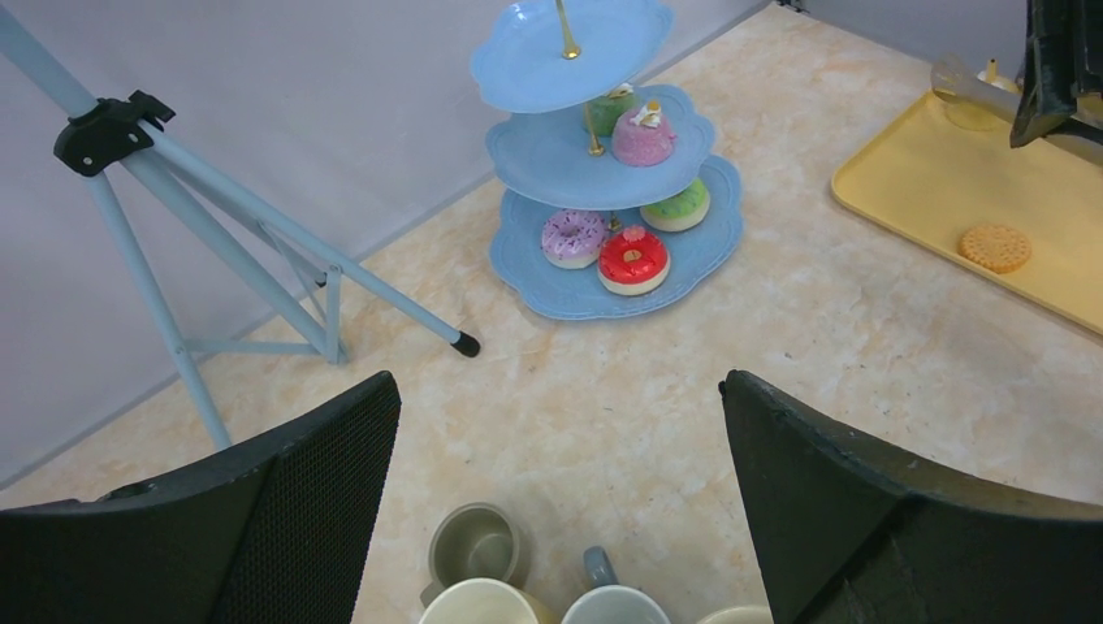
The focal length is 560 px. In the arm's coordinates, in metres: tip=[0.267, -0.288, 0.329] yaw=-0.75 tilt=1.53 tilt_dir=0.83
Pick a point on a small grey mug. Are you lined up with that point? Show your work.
Small grey mug: pixel (476, 549)
Going straight down, the gripper lands at: (668, 605)
Gap right in the image: about -0.140 m
Gap up in the image: about 0.043 m
Image right, in the arm's axes = (cos(yaw), sin(yaw)) = (cos(-0.75), sin(-0.75)) = (0.732, -0.682)
Image up, in the arm's axes = (-sin(yaw), cos(yaw)) = (0.682, 0.732)
Move = gap right * image right + gap up * image up = -0.140 * (0.732, -0.682) + 0.043 * (0.682, 0.732) = (-0.073, 0.127) m
Goal = tip + move = (0.267, -0.288) + (-0.073, 0.127) = (0.194, -0.161) m
Length of the move = sqrt((-0.073)^2 + 0.127^2) = 0.146 m
Lined up (within 0.02 m)? 0.146 >= 0.02, so no
